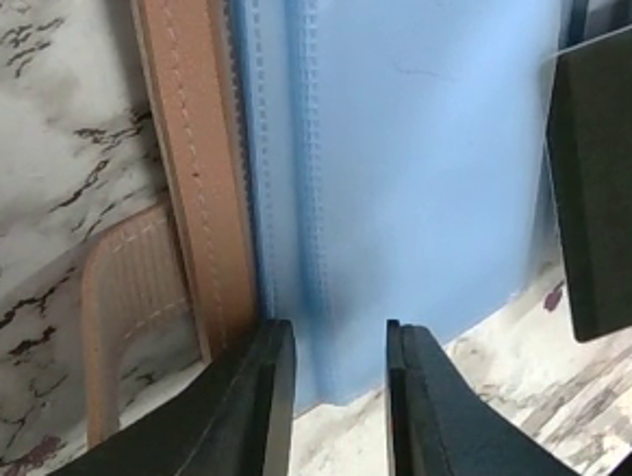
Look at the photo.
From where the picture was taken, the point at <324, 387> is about 163 mm away.
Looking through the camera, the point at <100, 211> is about 123 mm away.
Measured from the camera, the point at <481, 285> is 177 mm away.
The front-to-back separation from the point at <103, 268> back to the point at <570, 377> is 130 mm.
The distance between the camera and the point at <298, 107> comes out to 122 mm.
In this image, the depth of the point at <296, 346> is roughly 154 mm.
